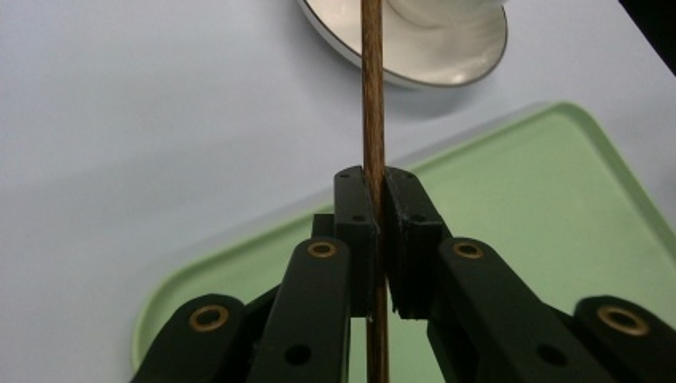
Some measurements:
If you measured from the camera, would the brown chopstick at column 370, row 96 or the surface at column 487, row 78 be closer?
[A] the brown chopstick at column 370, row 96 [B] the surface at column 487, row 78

[A]

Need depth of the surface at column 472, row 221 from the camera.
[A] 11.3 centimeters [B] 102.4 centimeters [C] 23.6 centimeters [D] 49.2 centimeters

[C]

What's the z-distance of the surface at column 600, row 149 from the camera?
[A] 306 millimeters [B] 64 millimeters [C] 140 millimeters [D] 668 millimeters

[A]

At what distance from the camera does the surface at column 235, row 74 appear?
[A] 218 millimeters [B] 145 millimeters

[A]

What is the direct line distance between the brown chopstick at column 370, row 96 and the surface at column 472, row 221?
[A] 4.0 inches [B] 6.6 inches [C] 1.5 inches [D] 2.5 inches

[B]

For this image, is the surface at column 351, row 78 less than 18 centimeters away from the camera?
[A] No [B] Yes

[A]

